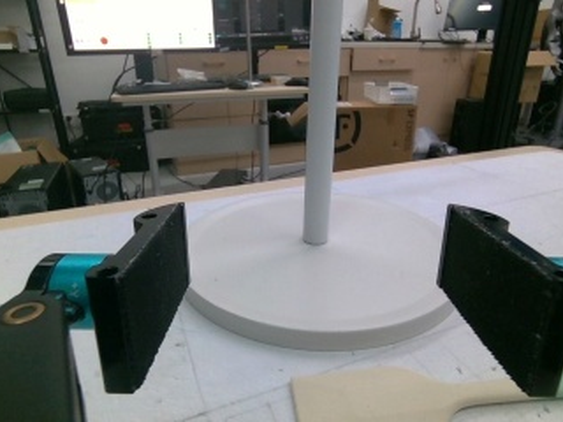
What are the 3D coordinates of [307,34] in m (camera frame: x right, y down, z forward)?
(0.125, -0.867, 1.867)

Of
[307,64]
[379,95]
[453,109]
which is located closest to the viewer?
[379,95]

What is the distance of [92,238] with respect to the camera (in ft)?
1.056

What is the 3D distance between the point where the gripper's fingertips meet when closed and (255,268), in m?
0.148

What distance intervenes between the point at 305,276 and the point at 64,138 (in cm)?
278.2

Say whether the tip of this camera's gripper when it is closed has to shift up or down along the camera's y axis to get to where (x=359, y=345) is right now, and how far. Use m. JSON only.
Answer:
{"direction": "down", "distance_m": 0.063}

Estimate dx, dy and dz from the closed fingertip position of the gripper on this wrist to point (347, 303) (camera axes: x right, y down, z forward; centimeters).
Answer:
(2.9, 4.5, 10.5)

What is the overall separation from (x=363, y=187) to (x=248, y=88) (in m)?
1.272

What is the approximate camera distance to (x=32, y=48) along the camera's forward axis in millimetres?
2384

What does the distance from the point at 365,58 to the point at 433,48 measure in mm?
573

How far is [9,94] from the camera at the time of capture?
2.411 meters

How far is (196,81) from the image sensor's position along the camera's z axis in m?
1.677

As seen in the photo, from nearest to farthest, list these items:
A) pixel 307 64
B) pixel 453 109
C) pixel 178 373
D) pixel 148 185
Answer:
pixel 178 373, pixel 148 185, pixel 307 64, pixel 453 109

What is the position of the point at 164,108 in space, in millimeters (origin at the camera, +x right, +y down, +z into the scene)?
(-763, -671, 2479)

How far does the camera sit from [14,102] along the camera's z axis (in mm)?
2419

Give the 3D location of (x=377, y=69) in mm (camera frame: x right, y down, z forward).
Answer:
(694, -1026, 2764)

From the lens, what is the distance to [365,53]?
8.850 feet

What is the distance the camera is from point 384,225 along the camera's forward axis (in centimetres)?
31.3

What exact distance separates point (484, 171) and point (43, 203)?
1.381 metres

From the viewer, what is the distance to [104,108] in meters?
2.500

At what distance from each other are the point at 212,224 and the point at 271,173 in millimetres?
2263

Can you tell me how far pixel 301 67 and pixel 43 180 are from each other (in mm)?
1791

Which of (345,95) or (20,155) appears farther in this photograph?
(345,95)

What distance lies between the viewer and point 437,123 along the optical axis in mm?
3073

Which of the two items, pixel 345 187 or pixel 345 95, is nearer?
pixel 345 187

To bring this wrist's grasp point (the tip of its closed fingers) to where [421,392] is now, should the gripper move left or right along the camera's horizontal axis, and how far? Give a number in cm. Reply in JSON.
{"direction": "right", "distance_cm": 5.5}

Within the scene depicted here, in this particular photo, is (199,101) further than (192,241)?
Yes
